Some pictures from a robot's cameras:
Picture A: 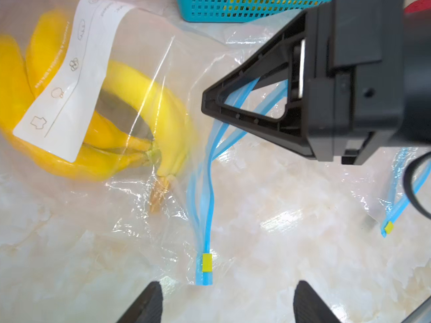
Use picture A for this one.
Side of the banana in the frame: left.
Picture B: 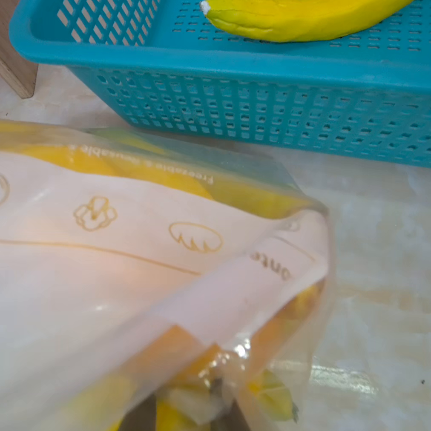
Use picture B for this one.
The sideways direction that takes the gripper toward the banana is right.
